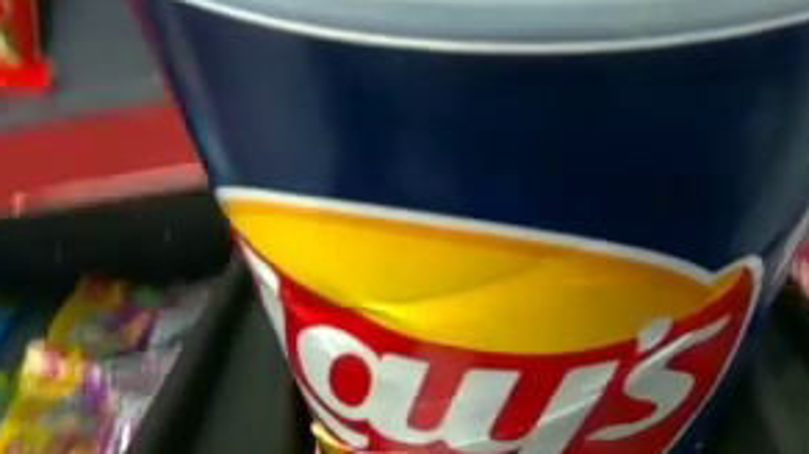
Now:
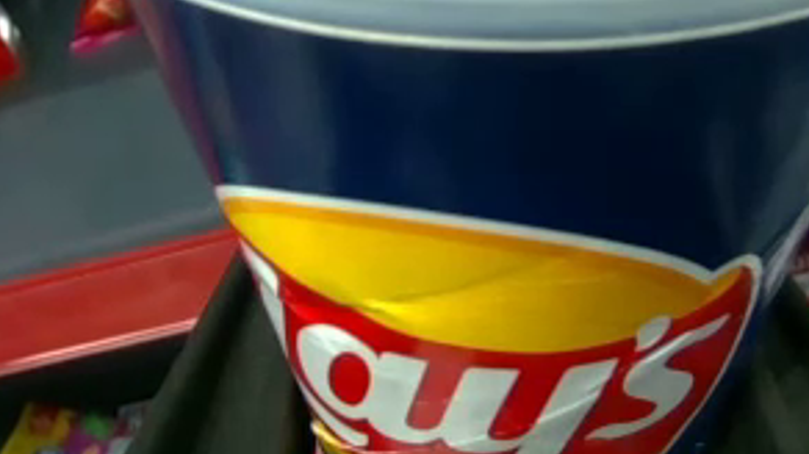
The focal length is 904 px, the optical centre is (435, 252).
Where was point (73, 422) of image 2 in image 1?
[126, 292]
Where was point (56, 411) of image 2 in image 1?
[111, 281]
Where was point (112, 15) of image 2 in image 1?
out of view
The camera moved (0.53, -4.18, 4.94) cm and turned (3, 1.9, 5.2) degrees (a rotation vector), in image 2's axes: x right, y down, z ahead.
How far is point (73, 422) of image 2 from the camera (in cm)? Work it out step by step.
In image 1: (126, 292)
Lens distortion: small
Corrected for the turn = (126, 292) rotated by (-3, -1.9, -5.2) degrees = (98, 370)
Disparity in y = 370 - 422 = -52 px
Pixels from centre = 370 - 252 = 118 px
Depth = (focal length × move down - pixels from centre × move ahead) / disparity = (904 × (-4.18) - 118 × 4.94) / (-52) = (-3778.72 - 582.92) / (-52) = -4361.64 / (-52) = 83.9 cm
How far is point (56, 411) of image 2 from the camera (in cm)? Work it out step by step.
In image 1: (111, 281)
Lens distortion: small
Corrected for the turn = (111, 281) rotated by (-3, -1.9, -5.2) degrees = (82, 360)
Disparity in y = 360 - 411 = -51 px
Pixels from centre = 360 - 252 = 108 px
Depth = (focal length × move down - pixels from centre × move ahead) / disparity = (904 × (-4.18) - 108 × 4.94) / (-51) = (-3778.72 - 533.52) / (-51) = -4312.24 / (-51) = 84.6 cm
